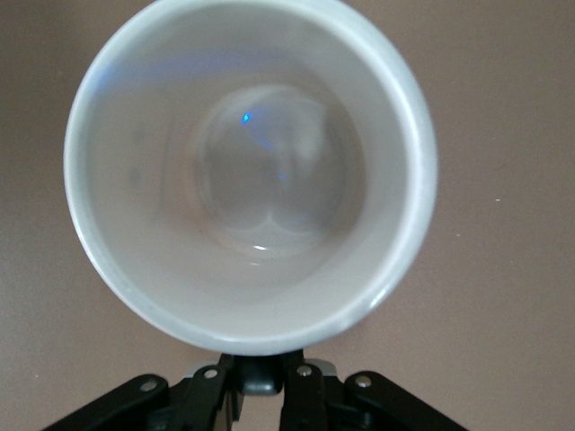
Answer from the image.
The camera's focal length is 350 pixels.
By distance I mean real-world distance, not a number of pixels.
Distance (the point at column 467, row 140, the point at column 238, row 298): 134 mm
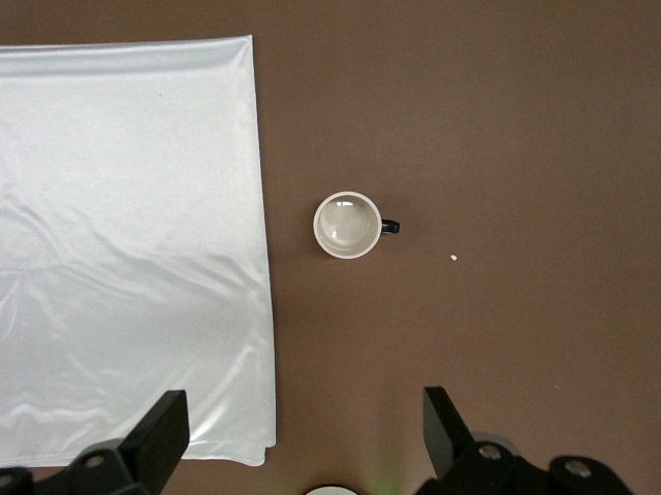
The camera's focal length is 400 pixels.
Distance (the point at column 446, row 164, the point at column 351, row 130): 159 mm
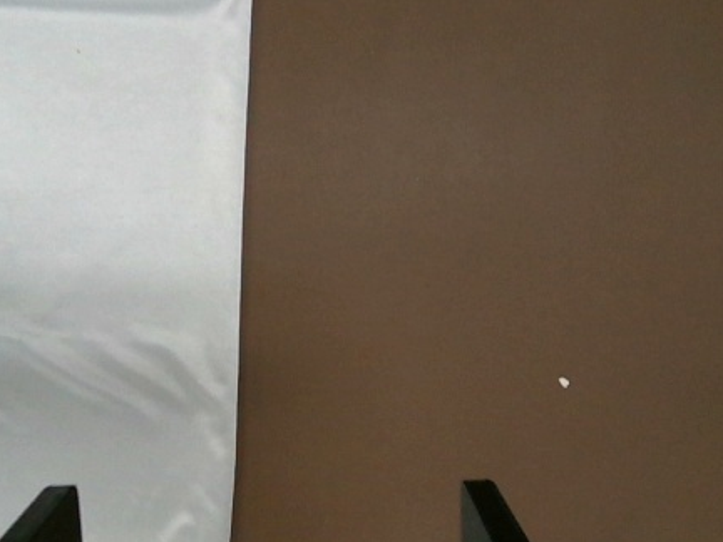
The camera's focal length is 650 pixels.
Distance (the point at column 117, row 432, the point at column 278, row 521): 169 mm
